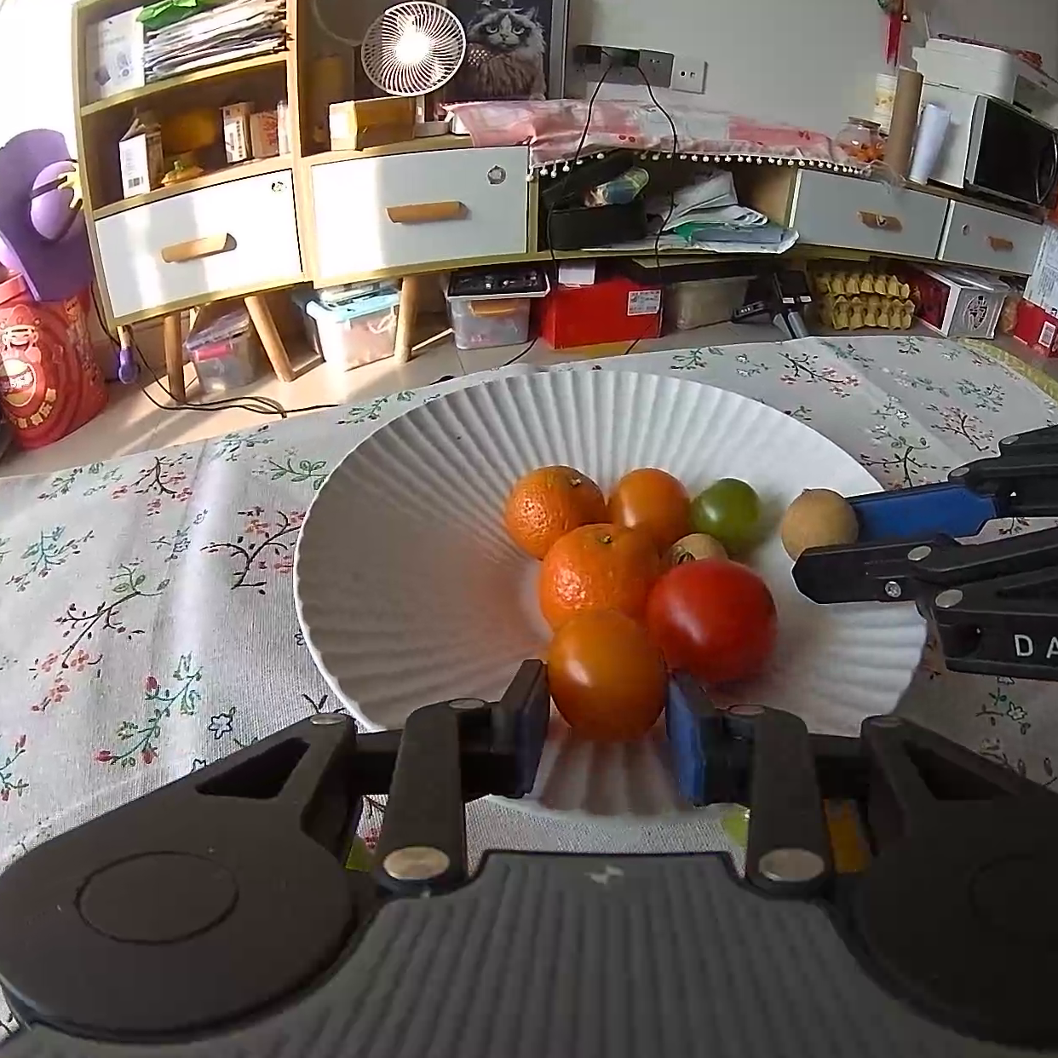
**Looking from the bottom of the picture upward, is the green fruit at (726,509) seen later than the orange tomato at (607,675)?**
yes

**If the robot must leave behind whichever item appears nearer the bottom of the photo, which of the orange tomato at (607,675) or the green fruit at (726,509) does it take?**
the green fruit

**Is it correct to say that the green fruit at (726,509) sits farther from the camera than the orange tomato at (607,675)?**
yes

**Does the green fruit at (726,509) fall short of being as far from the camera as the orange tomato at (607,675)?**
no

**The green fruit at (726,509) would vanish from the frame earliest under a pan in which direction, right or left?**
left

